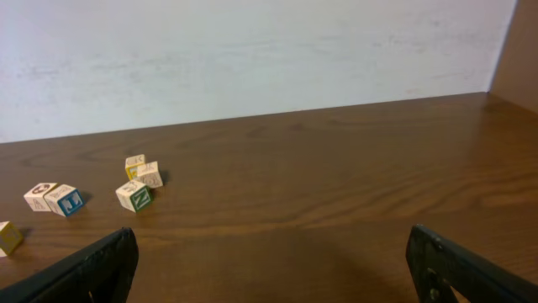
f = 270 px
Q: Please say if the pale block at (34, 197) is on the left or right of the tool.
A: Confirmed: left.
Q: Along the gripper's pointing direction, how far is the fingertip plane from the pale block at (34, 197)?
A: 23.8 cm more.
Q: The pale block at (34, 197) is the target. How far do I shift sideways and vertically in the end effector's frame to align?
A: It's 32.2 cm to the left and 14.2 cm down.
